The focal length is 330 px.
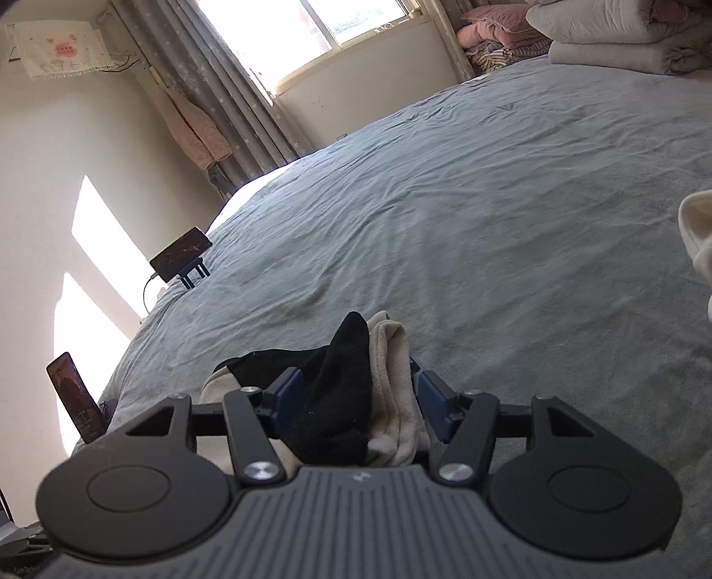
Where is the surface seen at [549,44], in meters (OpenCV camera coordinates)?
(1.053, -1.387, 1.194)

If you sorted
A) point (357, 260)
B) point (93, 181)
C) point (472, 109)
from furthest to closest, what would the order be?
point (93, 181) > point (472, 109) > point (357, 260)

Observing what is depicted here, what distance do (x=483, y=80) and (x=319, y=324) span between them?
3.991 feet

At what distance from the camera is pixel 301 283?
0.43 m

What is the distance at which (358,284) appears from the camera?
0.35 m

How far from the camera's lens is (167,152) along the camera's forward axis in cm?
197.6

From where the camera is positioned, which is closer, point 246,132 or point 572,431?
point 572,431

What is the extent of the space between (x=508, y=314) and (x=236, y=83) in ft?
7.83

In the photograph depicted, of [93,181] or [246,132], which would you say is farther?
[246,132]

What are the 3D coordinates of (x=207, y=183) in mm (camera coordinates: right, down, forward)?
(-1210, -894, 2345)

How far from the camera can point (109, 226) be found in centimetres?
133.1

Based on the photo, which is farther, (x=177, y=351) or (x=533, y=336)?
(x=177, y=351)

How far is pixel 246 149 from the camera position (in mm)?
2151

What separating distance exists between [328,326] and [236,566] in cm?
29.7

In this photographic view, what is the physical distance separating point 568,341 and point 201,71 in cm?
256.7

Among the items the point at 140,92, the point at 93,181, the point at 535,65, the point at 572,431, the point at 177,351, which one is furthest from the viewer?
the point at 140,92

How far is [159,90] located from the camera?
1.76 metres

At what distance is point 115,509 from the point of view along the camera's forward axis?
3.7cm

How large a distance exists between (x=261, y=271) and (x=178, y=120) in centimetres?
201.8

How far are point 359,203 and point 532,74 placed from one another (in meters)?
0.83

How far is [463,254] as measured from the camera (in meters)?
0.30

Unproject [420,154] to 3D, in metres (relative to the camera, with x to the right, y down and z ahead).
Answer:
(0.124, -0.283, 0.613)

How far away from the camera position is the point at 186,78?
1.76 meters
